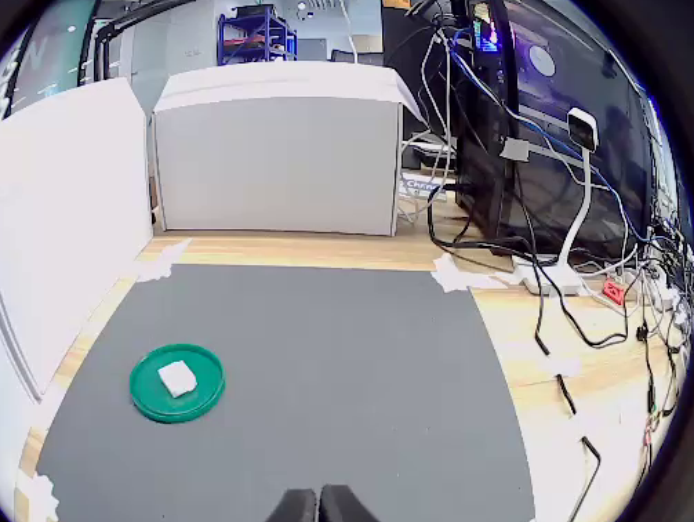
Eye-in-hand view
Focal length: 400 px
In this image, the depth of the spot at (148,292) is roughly 398 millimetres.
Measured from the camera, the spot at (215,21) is 2876 millimetres away.
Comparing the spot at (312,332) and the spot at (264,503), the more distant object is the spot at (312,332).
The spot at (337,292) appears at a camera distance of 411 millimetres.
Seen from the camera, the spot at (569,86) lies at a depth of 370 millimetres.
